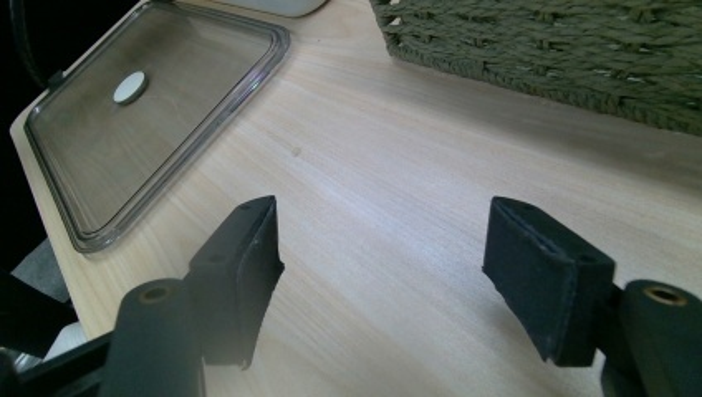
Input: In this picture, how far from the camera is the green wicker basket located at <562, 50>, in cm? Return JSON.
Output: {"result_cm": 13.2}
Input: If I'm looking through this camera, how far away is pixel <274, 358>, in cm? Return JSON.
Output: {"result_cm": 14.7}
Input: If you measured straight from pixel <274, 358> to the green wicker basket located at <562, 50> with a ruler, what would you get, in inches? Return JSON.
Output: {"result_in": 6.4}
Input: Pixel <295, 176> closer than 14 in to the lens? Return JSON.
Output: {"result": true}
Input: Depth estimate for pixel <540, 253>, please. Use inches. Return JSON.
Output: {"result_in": 2.9}
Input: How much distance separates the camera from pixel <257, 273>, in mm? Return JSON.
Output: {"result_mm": 83}
